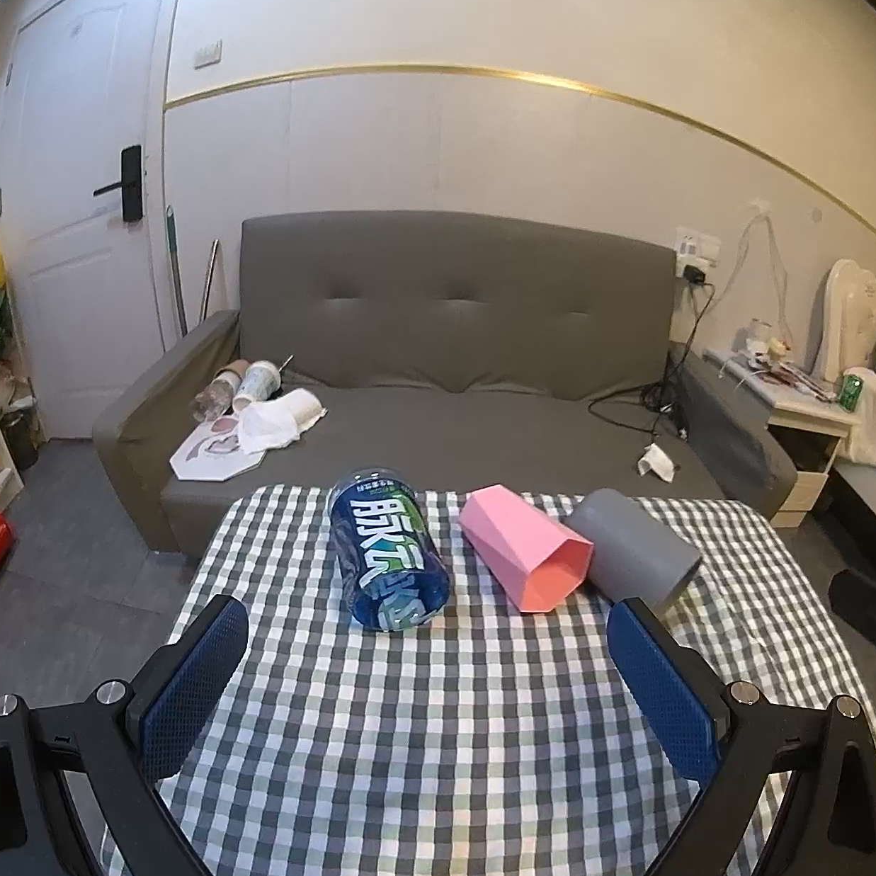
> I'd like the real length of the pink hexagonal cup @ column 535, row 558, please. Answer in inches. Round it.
I'd guess 4 inches.
